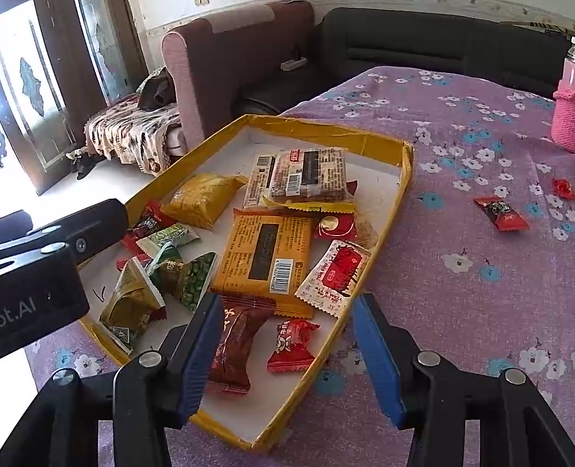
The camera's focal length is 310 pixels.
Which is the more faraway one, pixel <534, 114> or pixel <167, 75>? pixel <167, 75>
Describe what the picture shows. Black gripper parts frame a white tray with a yellow rim, filled with assorted packaged snacks, on a table with a purple-grey floral cloth, with a dark sofa and a window behind it.
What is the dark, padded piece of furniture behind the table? A sofa
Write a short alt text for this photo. A yellow-rimmed tray of wrapped snacks sits on a flowered tablecloth, with black gripper fingers in front.
